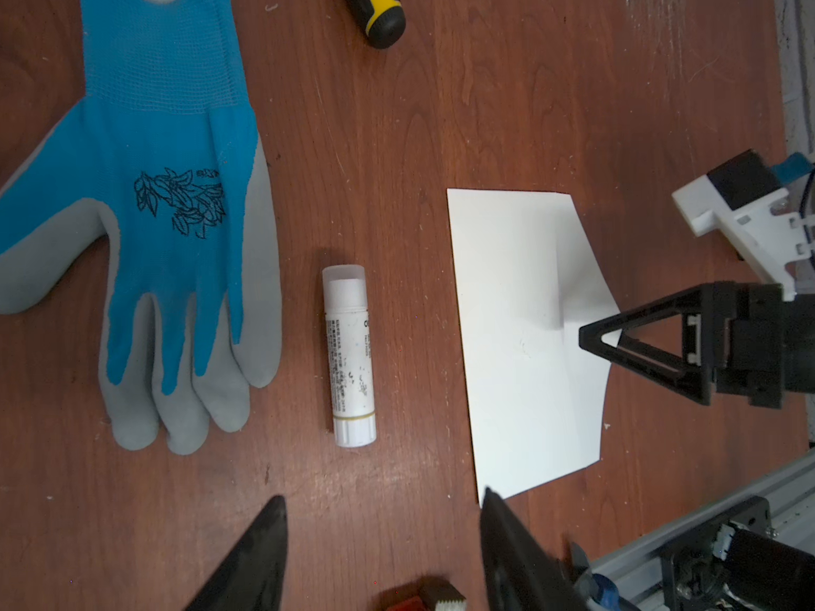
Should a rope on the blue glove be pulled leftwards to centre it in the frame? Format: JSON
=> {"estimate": "no"}
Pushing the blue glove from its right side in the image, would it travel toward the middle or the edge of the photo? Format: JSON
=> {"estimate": "the edge"}
